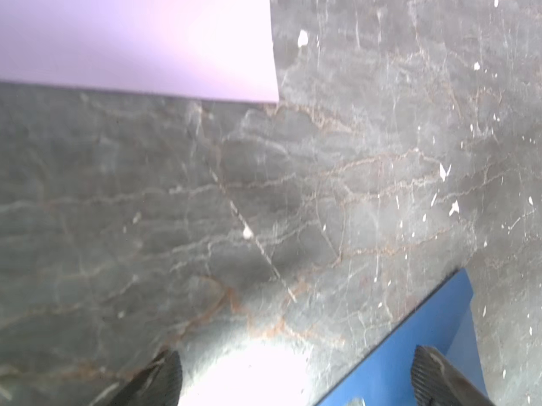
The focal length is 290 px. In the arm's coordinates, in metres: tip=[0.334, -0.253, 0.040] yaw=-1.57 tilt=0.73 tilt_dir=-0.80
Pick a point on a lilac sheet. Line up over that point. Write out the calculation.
Lilac sheet: at (77, 20)
Where the gripper would land: (266, 342)
Gap right in the picture ≈ -0.061 m
Gap up in the picture ≈ 0.099 m
Picture right, in the arm's axes = (cos(yaw), sin(yaw)) = (cos(-1.57), sin(-1.57)) = (0.001, -1.000)
Picture up, in the arm's axes = (-sin(yaw), cos(yaw)) = (1.000, 0.001)
Move = gap right × picture right + gap up × picture up = -0.061 × (0.001, -1.000) + 0.099 × (1.000, 0.001) = (0.099, 0.061) m
Target = tip + move = (0.334, -0.253) + (0.099, 0.061) = (0.433, -0.192) m
Length of the move = √(0.099² + 0.061²) = 0.116 m
Already lined up (within 0.02 m)? 0.116 ≥ 0.02, so no
